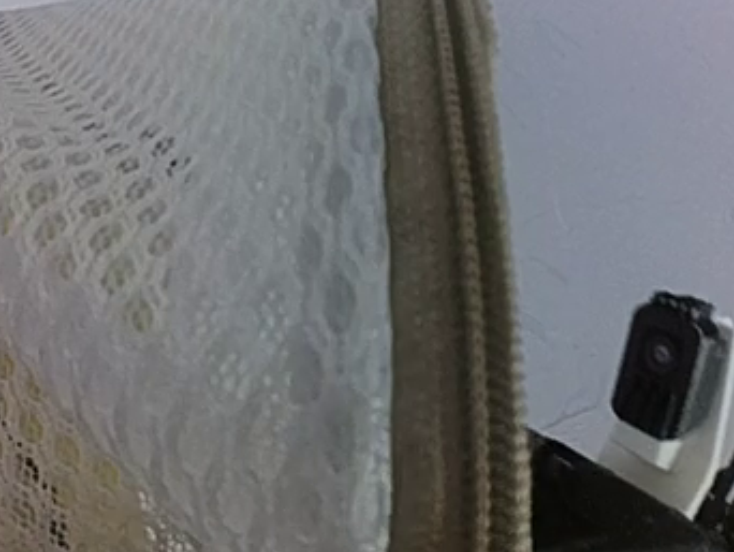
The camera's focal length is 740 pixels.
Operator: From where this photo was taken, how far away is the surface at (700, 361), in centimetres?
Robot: 24.8
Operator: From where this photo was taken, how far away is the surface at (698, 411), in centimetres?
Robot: 25.6
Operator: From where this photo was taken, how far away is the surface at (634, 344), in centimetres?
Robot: 27.1
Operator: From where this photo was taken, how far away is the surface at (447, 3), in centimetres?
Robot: 9.3
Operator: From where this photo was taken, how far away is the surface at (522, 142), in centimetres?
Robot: 79.6
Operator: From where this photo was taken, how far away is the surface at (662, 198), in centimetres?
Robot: 74.9
